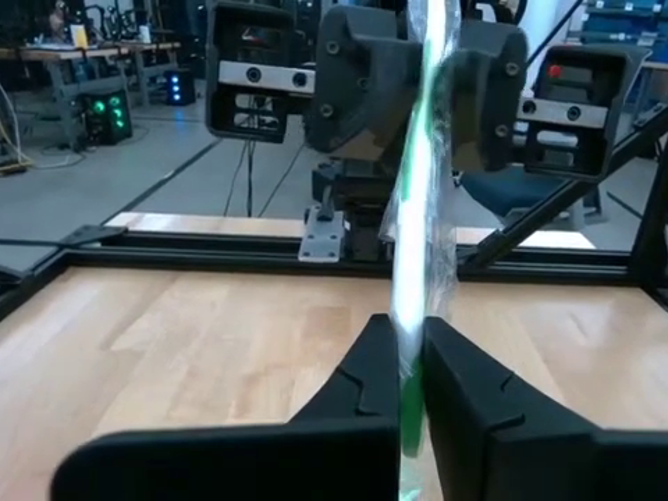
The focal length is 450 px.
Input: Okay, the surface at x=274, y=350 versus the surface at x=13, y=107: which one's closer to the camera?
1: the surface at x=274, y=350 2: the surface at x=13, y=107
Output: 1
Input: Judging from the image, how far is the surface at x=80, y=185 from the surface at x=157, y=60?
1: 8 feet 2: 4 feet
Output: 1
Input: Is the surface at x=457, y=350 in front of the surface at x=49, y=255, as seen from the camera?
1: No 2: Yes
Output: 2
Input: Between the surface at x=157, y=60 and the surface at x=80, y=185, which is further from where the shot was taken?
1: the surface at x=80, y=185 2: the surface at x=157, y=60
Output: 2
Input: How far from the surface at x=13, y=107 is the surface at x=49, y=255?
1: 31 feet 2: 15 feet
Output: 2
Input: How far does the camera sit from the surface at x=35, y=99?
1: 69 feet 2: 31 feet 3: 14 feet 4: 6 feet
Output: 3
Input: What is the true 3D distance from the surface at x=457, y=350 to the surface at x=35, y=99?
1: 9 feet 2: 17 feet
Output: 2
